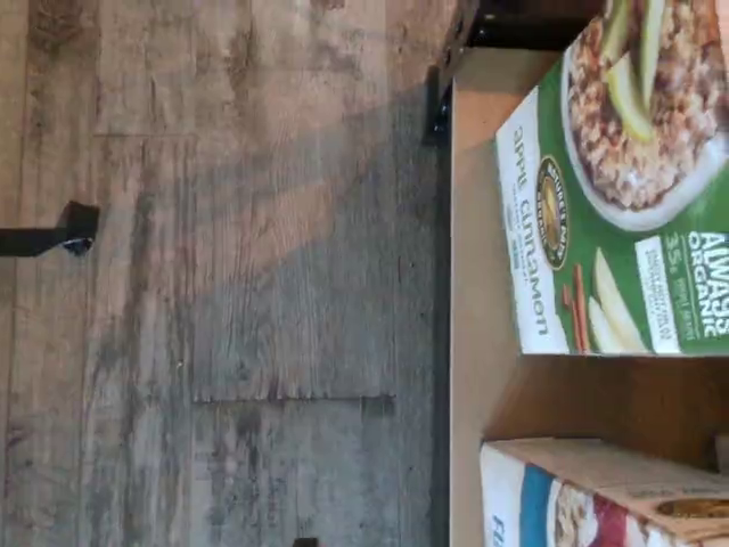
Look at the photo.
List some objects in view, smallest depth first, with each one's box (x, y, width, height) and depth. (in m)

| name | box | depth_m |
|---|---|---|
| green oatmeal box | [495, 0, 234, 356] | 0.239 |
| cardboard box | [481, 439, 248, 108] | 0.275 |
| cardboard box | [449, 49, 280, 498] | 0.381 |

